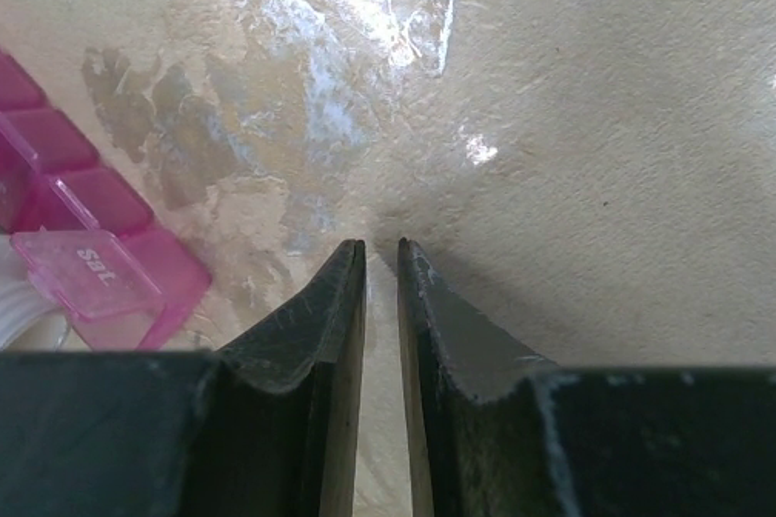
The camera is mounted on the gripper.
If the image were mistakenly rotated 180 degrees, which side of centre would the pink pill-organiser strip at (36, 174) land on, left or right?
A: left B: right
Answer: B
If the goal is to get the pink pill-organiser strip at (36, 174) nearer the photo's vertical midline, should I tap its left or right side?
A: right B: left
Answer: B
